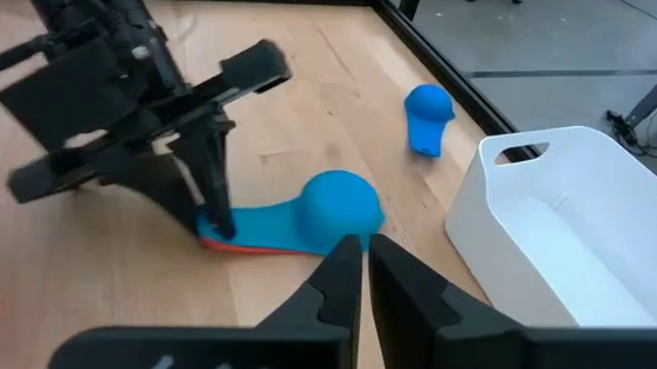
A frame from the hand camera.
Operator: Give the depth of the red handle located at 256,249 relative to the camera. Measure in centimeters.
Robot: 26.0 cm.
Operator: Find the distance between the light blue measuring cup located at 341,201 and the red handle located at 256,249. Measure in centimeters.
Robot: 6.7 cm.
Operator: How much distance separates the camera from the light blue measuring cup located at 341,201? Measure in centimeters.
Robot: 26.3 cm.
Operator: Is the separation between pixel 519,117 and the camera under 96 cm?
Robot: Nope.
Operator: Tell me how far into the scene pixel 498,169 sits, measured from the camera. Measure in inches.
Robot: 11.7 in.
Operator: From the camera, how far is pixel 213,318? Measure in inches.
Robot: 8.9 in.
